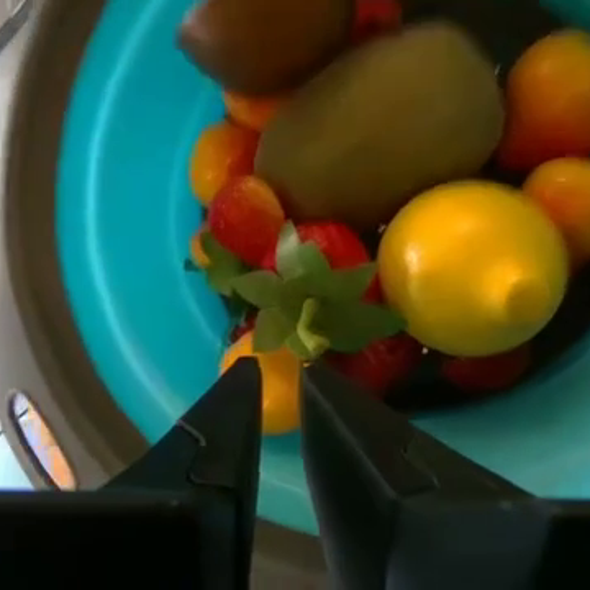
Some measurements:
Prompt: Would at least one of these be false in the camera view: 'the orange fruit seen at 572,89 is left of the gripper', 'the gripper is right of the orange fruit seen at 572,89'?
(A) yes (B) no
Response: A

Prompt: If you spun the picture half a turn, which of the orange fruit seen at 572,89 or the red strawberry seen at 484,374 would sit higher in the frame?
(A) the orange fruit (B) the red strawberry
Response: B

